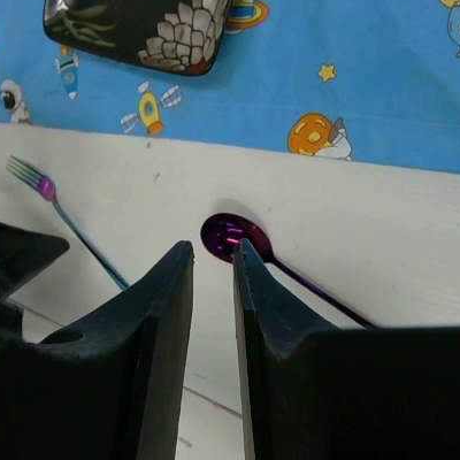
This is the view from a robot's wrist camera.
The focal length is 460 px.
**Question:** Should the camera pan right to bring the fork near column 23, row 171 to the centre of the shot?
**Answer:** no

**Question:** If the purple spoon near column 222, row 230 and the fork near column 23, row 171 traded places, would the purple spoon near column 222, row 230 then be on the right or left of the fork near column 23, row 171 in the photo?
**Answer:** left

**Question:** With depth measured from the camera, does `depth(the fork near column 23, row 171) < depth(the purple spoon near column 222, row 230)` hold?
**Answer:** no

